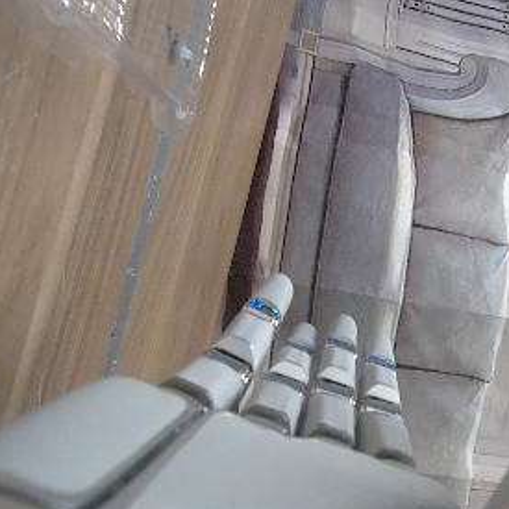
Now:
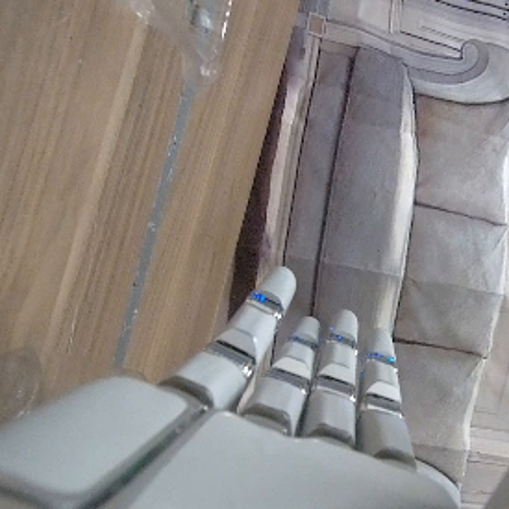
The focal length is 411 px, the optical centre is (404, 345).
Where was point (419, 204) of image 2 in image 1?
[417, 226]
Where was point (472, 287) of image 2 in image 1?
[474, 311]
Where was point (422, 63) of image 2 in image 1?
[420, 79]
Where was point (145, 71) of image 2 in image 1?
[116, 113]
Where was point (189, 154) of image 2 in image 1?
[172, 191]
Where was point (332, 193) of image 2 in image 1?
[327, 216]
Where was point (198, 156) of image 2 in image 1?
[183, 191]
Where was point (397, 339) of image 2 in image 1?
[396, 365]
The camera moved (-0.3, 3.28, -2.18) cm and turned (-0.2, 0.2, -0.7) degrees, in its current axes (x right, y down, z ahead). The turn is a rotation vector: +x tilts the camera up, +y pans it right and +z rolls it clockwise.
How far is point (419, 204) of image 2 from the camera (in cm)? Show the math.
Same point in image 1: (417, 226)
Lens distortion: small, but non-square pixels can throw off triangulation
Estimated depth ≈ 60.2 cm
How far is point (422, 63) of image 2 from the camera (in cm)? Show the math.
Same point in image 1: (420, 79)
Lens distortion: small, but non-square pixels can throw off triangulation
Estimated depth ≈ 62.5 cm
